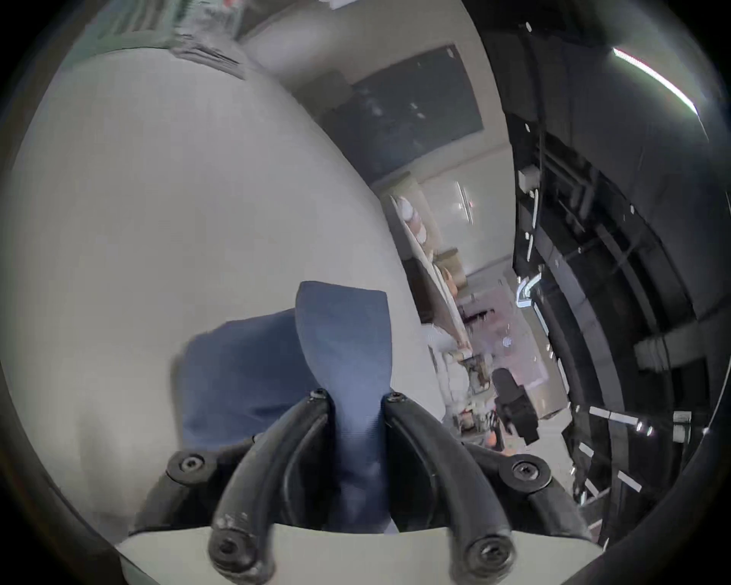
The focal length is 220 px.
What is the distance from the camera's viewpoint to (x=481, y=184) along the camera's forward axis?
3206 millimetres

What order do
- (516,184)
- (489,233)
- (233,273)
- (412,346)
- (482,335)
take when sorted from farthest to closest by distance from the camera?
(482,335) → (489,233) → (516,184) → (412,346) → (233,273)

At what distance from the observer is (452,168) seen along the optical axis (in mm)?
2910

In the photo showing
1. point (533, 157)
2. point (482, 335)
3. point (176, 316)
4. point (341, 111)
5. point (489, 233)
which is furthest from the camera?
point (482, 335)

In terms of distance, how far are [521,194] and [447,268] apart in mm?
2500

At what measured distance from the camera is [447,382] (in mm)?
3604

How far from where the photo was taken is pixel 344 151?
2525mm

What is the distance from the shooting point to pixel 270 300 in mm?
275

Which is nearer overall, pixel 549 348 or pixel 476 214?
pixel 476 214

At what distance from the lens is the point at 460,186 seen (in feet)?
10.586

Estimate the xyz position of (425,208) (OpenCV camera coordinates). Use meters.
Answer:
(0.980, -1.381, 3.339)

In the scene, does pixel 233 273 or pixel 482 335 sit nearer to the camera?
pixel 233 273

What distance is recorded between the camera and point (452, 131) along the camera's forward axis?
7.812ft

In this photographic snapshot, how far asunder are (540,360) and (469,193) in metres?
5.085

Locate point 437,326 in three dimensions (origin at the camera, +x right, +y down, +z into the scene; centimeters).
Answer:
(73.4, 35.8, 213.5)

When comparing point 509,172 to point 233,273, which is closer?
point 233,273

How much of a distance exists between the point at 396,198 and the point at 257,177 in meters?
2.984

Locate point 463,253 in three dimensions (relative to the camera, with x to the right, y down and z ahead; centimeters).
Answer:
(237.4, -94.8, 485.9)

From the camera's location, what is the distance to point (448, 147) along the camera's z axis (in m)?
2.603

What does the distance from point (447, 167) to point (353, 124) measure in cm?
161.2

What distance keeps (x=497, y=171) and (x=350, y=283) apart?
3986mm

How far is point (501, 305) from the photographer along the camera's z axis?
19.905 feet

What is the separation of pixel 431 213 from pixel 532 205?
93.21 inches
